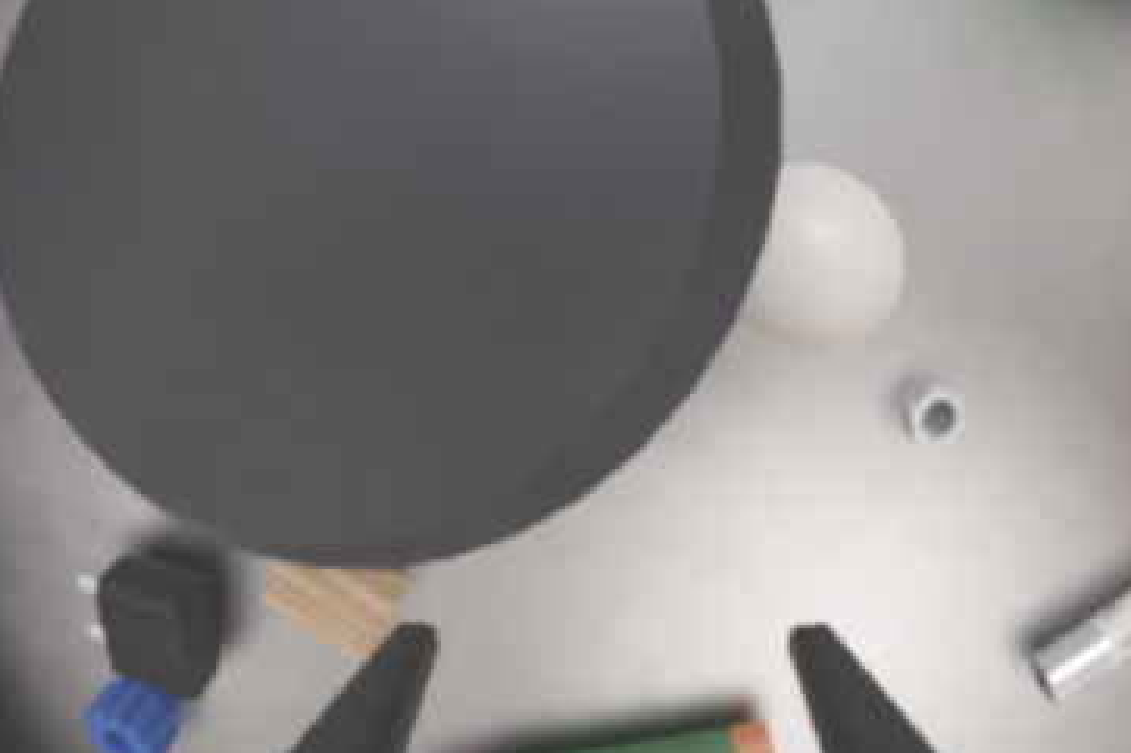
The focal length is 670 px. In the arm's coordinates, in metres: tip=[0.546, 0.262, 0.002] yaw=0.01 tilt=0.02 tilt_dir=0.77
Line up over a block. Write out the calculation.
Block: at (335, 604)
Spot straight below the gripper: (610, 482)
Error right in the image ~ -0.077 m
Error up in the image ~ -0.030 m
Image right, in the arm's axes = (cos(yaw), sin(yaw)) = (cos(0.01), sin(0.01)) = (1.000, 0.010)
Image up, in the arm's axes = (-sin(yaw), cos(yaw)) = (-0.010, 1.000)
Move = error right * image right + error up * image up = -0.077 * (1.000, 0.010) + (-0.030) * (-0.010, 1.000) = (-0.077, -0.031) m
Goal = tip + move = (0.546, 0.262) + (-0.077, -0.031) = (0.469, 0.231) m
Length of the move = sqrt((-0.077)**2 + (-0.031)**2) = 0.083 m
Lined up before moving (within 0.02 m)? 0.083 >= 0.02, so no
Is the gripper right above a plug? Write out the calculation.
Plug: at (154, 626)
Spot straight below the gripper: (610, 482)
Error right in the image ~ -0.142 m
Error up in the image ~ -0.039 m
Image right, in the arm's axes = (cos(yaw), sin(yaw)) = (cos(0.01), sin(0.01)) = (1.000, 0.010)
Image up, in the arm's axes = (-sin(yaw), cos(yaw)) = (-0.010, 1.000)
Move = error right * image right + error up * image up = -0.142 * (1.000, 0.010) + (-0.039) * (-0.010, 1.000) = (-0.142, -0.040) m
Goal = tip + move = (0.546, 0.262) + (-0.142, -0.040) = (0.404, 0.222) m
Length of the move = sqrt((-0.142)**2 + (-0.040)**2) = 0.148 m
Lined up (within 0.02 m)? 0.148 >= 0.02, so no
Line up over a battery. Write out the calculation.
Battery: at (1113, 632)
Spot straight below the gripper: (610, 482)
Error right in the image ~ 0.180 m
Error up in the image ~ -0.054 m
Image right, in the arm's axes = (cos(yaw), sin(yaw)) = (cos(0.01), sin(0.01)) = (1.000, 0.010)
Image up, in the arm's axes = (-sin(yaw), cos(yaw)) = (-0.010, 1.000)
Move = error right * image right + error up * image up = 0.180 * (1.000, 0.010) + (-0.054) * (-0.010, 1.000) = (0.181, -0.052) m
Goal = tip + move = (0.546, 0.262) + (0.181, -0.052) = (0.727, 0.210) m
Length of the move = sqrt(0.181**2 + (-0.052)**2) = 0.188 m
Lined up before moving (within 0.02 m)? 0.188 >= 0.02, so no
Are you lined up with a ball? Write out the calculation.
Ball: at (823, 267)
Spot straight below the gripper: (610, 482)
Error right in the image ~ 0.040 m
Error up in the image ~ 0.063 m
Image right, in the arm's axes = (cos(yaw), sin(yaw)) = (cos(0.01), sin(0.01)) = (1.000, 0.010)
Image up, in the arm's axes = (-sin(yaw), cos(yaw)) = (-0.010, 1.000)
Move = error right * image right + error up * image up = 0.040 * (1.000, 0.010) + 0.063 * (-0.010, 1.000) = (0.039, 0.063) m
Goal = tip + move = (0.546, 0.262) + (0.039, 0.063) = (0.585, 0.325) m
Length of the move = sqrt(0.039**2 + 0.063**2) = 0.074 m
Lined up (within 0.02 m)? 0.074 >= 0.02, so no
